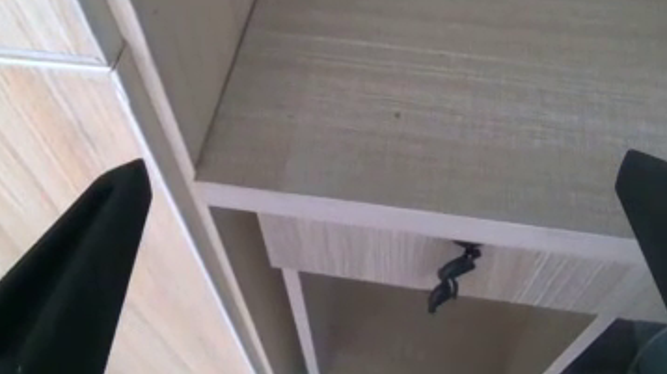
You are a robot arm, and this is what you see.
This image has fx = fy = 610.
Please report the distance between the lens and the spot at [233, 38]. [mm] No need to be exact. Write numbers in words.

Four hundred two millimetres.

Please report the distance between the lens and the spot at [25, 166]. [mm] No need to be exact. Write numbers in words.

Three hundred forty-four millimetres.

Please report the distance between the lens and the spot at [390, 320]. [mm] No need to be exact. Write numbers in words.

Eight hundred seventy-nine millimetres.

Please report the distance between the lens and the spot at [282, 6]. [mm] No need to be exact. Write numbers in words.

Four hundred thirty-five millimetres.

